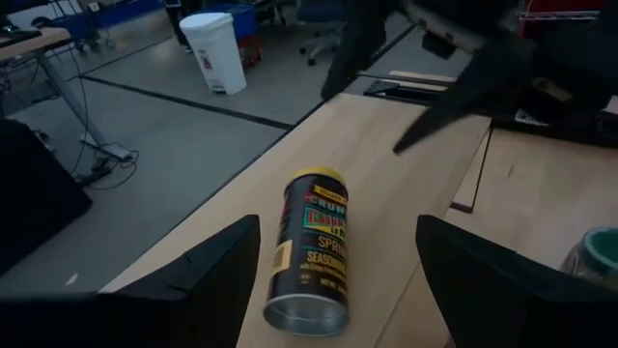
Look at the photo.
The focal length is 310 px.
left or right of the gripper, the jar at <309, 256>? Left
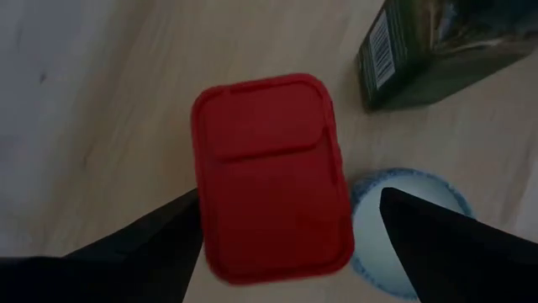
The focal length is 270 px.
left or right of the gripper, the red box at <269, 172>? Left
